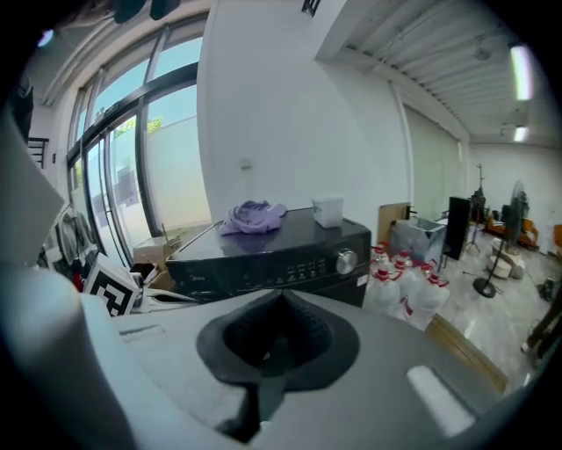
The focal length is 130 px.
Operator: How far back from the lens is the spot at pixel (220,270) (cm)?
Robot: 30.2 centimetres, roughly.
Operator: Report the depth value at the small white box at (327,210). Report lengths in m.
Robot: I'd estimate 0.357 metres.
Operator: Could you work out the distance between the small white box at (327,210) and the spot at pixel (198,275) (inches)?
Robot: Approximately 15.3 inches.
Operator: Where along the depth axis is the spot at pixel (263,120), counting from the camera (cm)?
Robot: 91.4 centimetres, roughly.
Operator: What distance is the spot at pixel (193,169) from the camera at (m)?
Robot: 1.185 metres from the camera.
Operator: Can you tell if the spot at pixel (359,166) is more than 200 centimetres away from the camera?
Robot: No
